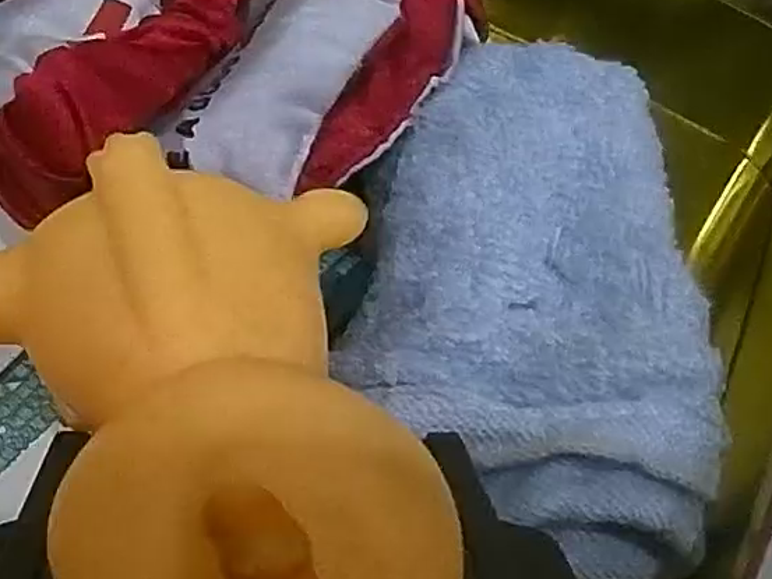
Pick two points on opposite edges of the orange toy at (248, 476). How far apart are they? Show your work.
True size ≈ 4.0 cm
Opposite edges: (50, 534), (408, 431)
Size in pixels = √((408 - 50)² + (534 - 431)²) = 373 px
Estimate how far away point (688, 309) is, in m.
0.137
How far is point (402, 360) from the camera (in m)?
0.136
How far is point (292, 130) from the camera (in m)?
0.140
